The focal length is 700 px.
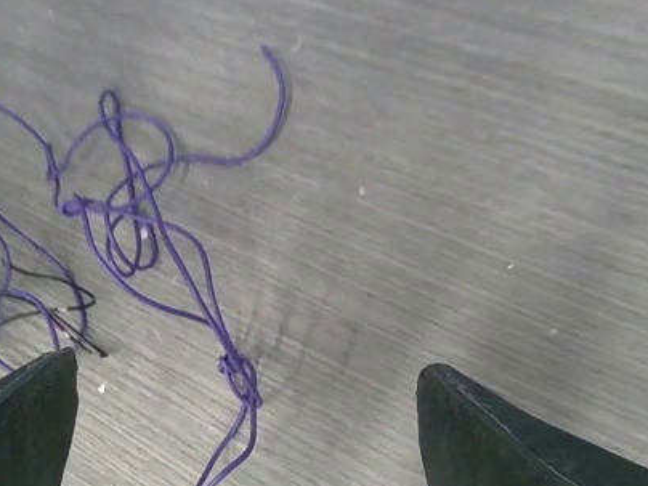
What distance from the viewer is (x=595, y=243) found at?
198 mm

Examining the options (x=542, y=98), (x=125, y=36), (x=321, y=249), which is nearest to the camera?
(x=542, y=98)

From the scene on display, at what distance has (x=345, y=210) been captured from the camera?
223 mm

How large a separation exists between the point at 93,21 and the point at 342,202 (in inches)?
4.81

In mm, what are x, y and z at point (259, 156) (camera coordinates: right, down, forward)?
(-22, -29, 234)

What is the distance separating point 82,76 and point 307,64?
0.301 ft

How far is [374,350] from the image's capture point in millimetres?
218

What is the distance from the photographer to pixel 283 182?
231 millimetres

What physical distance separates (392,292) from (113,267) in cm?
10.6

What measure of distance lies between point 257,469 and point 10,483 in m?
0.14

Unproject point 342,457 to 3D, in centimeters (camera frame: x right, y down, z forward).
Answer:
(0.6, 6.9, 22.0)

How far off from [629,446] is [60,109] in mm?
225

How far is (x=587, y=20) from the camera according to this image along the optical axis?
0.20m

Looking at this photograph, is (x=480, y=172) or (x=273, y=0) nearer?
(x=480, y=172)

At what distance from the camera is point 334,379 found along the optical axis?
222 millimetres

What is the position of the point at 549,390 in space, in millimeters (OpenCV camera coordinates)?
(63, 42, 200)

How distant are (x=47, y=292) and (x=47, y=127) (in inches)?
2.55

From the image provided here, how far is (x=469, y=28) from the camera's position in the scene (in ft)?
0.70

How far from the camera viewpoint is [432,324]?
0.697 feet

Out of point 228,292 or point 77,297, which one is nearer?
point 228,292

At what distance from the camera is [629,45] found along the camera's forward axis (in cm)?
19.8

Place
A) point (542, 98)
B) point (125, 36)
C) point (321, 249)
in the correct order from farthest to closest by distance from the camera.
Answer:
point (125, 36), point (321, 249), point (542, 98)
